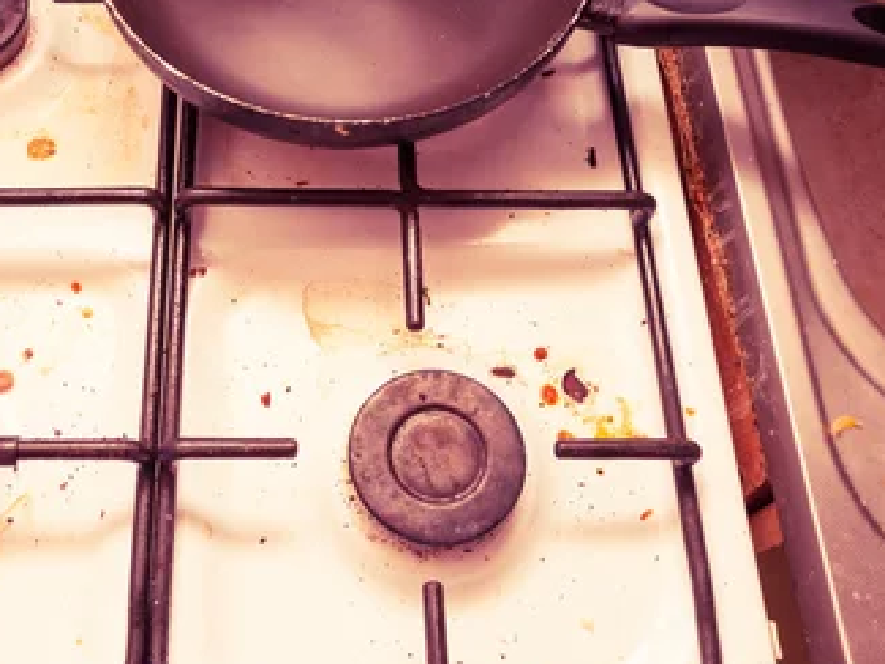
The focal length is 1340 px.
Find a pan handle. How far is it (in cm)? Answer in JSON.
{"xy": [810, 25], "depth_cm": 56.5}
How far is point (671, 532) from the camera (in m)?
0.537
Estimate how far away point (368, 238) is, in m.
0.591
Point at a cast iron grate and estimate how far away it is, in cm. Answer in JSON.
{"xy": [137, 450], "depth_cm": 51.2}
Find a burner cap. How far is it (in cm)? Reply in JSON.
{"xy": [437, 458], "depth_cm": 52.5}
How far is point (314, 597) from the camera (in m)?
0.521
